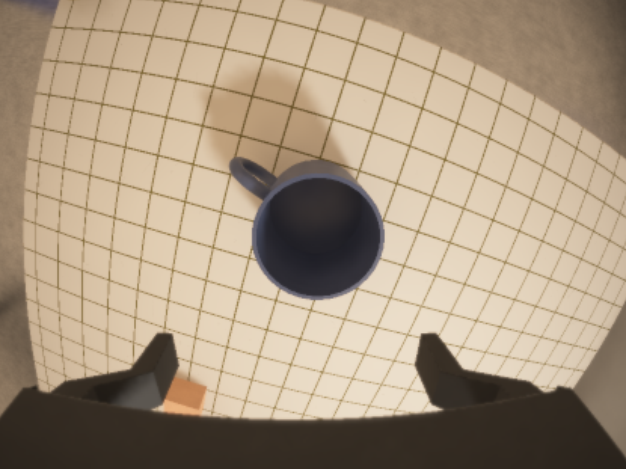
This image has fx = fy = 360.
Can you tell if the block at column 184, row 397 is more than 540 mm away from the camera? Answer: No.
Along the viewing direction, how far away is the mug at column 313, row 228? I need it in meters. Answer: Roughly 0.321 m.
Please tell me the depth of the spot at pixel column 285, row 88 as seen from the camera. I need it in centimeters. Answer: Roughly 28.8 cm.
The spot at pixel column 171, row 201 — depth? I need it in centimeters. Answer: Roughly 31.6 cm.
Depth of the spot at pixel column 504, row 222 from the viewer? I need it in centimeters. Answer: Roughly 32.5 cm.
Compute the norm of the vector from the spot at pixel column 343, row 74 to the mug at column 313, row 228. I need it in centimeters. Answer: Roughly 13.9 cm.
